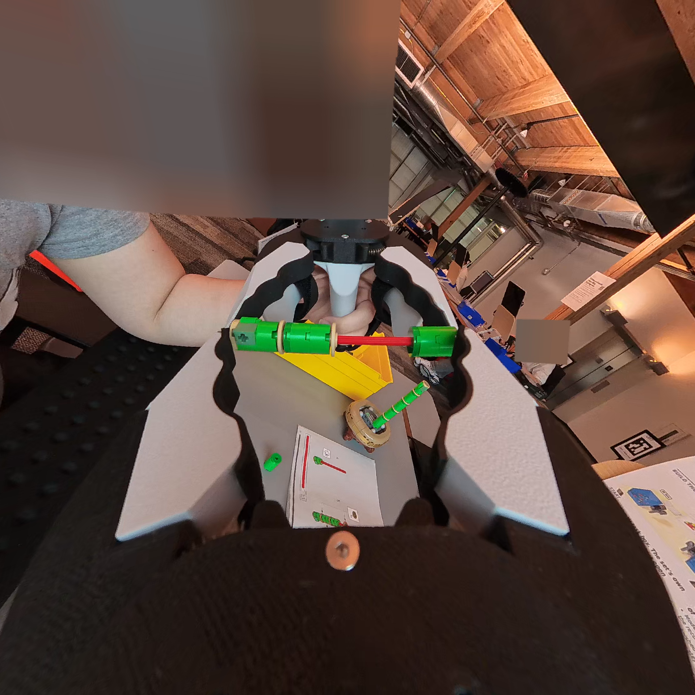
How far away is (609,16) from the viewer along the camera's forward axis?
1942 mm

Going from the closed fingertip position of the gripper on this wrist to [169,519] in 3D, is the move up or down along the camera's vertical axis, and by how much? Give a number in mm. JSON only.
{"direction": "down", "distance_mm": 48}

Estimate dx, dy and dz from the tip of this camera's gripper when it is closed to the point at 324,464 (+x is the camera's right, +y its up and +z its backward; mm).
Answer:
(-36, -207, -330)

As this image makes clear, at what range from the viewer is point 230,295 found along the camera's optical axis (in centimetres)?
40.9

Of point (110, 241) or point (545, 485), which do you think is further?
point (110, 241)

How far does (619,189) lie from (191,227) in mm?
5988

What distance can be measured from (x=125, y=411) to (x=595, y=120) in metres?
3.43

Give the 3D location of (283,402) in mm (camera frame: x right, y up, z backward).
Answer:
(-115, -99, -523)

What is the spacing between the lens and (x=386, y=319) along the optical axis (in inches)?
9.26

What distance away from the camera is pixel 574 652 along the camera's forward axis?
0.04 m

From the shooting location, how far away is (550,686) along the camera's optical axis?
0.04 metres

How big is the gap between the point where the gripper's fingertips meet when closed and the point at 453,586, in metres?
0.12

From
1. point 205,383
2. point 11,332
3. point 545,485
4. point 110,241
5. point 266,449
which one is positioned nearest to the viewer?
point 545,485

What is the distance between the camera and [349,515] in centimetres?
44.0

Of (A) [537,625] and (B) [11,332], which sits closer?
(A) [537,625]

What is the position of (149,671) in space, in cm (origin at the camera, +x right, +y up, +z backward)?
(-2.6, -4.3, -3.8)

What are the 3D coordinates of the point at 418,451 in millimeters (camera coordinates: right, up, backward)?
(169, -246, -692)

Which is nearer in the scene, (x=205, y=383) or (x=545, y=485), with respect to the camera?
(x=545, y=485)

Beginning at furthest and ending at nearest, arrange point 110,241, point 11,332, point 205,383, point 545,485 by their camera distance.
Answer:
point 11,332 > point 110,241 > point 205,383 > point 545,485

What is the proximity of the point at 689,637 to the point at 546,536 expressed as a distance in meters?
0.47

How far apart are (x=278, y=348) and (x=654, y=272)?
729.8 cm

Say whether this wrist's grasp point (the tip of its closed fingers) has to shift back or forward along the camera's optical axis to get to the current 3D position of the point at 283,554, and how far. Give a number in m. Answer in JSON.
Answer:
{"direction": "back", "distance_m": 0.103}

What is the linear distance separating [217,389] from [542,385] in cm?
331.5

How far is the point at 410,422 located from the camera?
772 millimetres

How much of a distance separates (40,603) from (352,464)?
1.674 ft

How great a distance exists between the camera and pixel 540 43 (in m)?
2.03

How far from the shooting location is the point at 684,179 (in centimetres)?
245.6
